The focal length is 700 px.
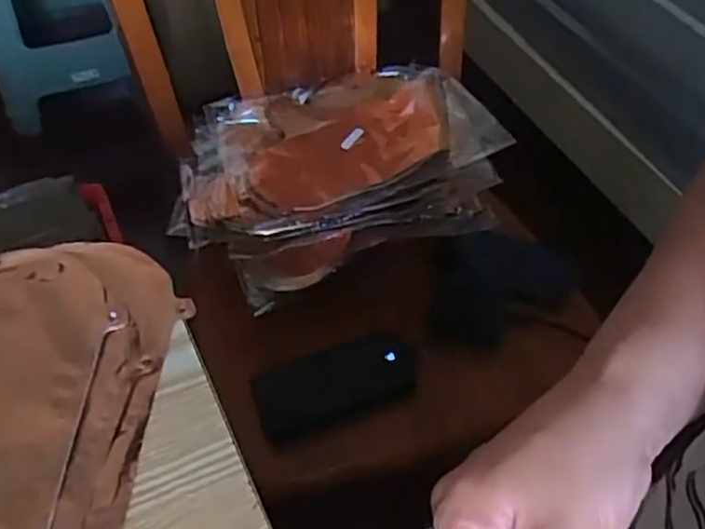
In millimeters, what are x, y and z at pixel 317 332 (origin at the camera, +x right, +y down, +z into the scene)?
(-37, 73, 750)

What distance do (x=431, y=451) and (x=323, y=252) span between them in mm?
227

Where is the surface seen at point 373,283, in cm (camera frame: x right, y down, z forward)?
(2.3, 2.0, 74.2)

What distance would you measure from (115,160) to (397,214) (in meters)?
1.413

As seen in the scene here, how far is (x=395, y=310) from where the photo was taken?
2.466 feet

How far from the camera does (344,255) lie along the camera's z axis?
735 millimetres

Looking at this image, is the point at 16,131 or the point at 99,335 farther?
the point at 16,131

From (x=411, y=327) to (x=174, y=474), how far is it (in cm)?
47.0

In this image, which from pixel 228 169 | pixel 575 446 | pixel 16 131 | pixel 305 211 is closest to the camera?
pixel 575 446

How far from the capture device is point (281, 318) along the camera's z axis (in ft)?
2.461

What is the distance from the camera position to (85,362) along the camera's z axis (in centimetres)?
35.5

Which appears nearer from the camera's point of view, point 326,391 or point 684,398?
point 684,398

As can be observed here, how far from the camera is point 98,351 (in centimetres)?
35.9

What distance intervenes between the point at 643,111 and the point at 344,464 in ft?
2.943

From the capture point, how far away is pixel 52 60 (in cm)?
170.9

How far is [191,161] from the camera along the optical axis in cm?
84.2

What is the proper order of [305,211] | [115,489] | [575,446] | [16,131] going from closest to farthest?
[575,446] → [115,489] → [305,211] → [16,131]

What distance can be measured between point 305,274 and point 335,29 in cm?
33.8

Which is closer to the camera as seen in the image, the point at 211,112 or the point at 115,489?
the point at 115,489

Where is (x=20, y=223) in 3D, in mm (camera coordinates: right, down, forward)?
(-355, -43, 776)

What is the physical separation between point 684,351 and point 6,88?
1.832 meters

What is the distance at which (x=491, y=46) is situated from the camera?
53.15 inches

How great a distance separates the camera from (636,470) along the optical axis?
0.257 metres
